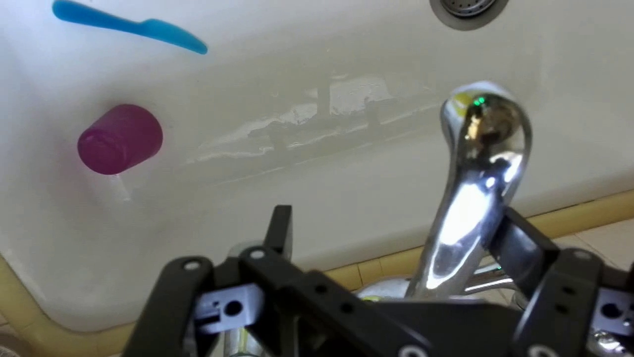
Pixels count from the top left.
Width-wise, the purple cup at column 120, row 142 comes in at 4 inches.
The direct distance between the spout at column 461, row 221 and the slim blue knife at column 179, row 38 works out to 17 inches.
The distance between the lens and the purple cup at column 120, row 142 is 16 inches.
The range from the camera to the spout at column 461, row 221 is 6 inches.
